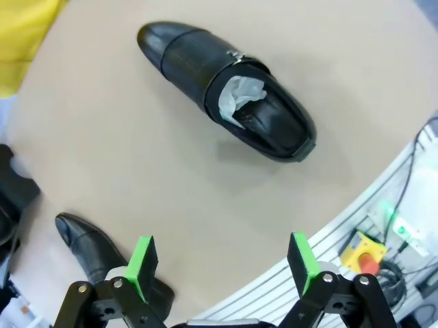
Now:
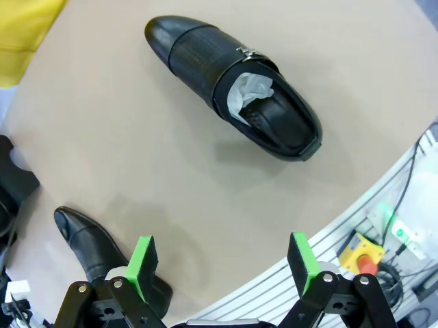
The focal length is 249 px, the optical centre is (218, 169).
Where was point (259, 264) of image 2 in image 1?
[258, 265]
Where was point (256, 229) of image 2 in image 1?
[254, 230]
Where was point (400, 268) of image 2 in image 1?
[403, 266]
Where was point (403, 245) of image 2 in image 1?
[405, 243]
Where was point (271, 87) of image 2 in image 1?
[263, 89]
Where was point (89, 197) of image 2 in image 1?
[89, 203]
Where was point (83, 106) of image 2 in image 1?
[80, 113]
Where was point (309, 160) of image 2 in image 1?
[305, 160]
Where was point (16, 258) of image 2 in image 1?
[19, 264]
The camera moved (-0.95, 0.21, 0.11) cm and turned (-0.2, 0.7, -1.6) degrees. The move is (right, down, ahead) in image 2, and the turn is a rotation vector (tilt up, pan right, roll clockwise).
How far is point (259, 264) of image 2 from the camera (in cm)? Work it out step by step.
Match in image 1: (258, 265)
Lens distortion: too large to triangulate
Depth by eye ≈ 37.5 cm
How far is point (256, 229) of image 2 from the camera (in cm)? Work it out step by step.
Match in image 1: (254, 230)
Lens distortion: small
With the camera's turn undone = (254, 230) rotated by (0.2, -0.7, 1.6) degrees = (249, 230)
Parallax in x = 249 − 256 = -7 px, too small to triangulate
Depth by eye ≈ 36.3 cm
